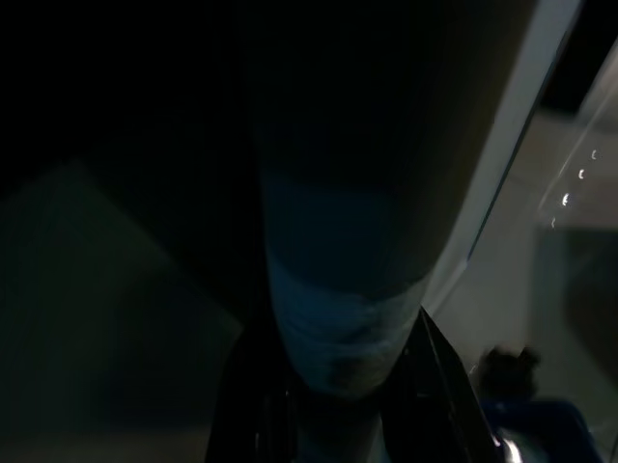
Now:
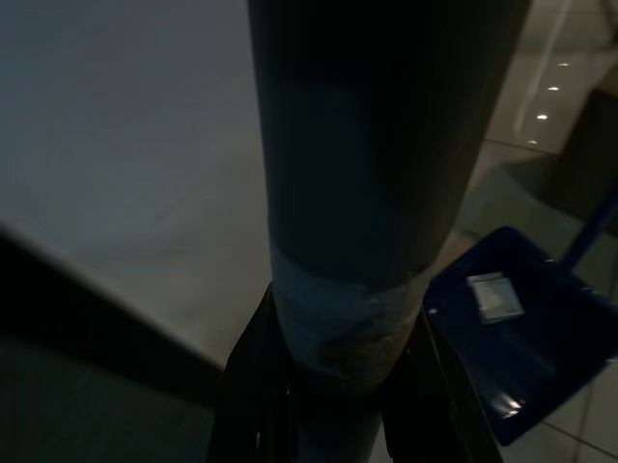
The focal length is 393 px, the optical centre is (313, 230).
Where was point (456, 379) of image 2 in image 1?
on the gripper
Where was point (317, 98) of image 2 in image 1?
moved
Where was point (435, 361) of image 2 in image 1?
on the gripper
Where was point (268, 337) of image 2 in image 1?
on the gripper
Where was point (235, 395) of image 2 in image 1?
on the gripper
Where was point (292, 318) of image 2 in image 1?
on the gripper
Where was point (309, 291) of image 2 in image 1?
on the gripper
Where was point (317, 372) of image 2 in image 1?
on the gripper
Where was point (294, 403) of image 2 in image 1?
on the gripper
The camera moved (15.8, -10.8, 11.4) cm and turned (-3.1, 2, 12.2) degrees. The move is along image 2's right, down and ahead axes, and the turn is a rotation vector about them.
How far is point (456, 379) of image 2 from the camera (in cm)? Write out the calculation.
Match in image 1: it moves with the camera, so can't triangulate
Estimated depth ≈ 6.6 cm
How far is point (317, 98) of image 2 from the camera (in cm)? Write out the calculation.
Match in image 1: it moved, so can't triangulate
Estimated depth ≈ 4.5 cm
